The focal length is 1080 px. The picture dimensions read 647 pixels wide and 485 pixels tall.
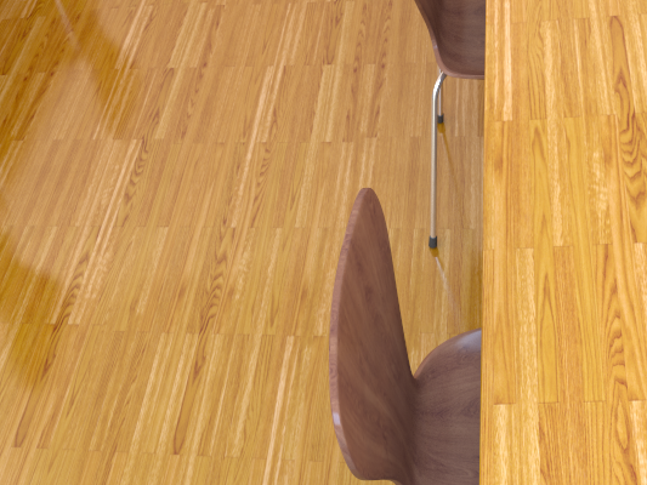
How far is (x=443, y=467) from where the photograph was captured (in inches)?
54.4

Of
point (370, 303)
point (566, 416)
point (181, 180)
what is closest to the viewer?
point (566, 416)

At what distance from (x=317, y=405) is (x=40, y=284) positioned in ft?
2.38

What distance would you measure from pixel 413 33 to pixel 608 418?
1.81 meters

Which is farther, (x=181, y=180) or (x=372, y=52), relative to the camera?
(x=372, y=52)

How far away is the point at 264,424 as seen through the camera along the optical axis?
1.96 meters

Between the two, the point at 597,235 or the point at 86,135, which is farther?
the point at 86,135

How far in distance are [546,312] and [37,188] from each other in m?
1.64

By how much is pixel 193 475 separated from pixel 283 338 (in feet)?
1.10

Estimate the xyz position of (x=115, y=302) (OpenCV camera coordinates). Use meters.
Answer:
(-0.43, 0.13, 2.26)

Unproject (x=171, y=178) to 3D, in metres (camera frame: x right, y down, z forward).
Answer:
(-0.35, -0.14, 2.52)

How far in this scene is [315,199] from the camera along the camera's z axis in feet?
7.83

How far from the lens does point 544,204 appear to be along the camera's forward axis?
1372mm

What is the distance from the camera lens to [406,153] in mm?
2444

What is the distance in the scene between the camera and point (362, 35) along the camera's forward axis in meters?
2.81

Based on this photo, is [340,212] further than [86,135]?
No

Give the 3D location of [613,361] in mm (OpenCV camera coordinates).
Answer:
(323, 133, 1172)

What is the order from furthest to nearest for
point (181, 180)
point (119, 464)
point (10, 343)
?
1. point (181, 180)
2. point (10, 343)
3. point (119, 464)

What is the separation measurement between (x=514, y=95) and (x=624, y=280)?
15.6 inches

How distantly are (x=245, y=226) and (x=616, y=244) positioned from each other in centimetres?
118

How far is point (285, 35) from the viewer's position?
9.42 ft

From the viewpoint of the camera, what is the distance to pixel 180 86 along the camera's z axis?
9.13ft

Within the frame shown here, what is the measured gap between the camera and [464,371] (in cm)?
148
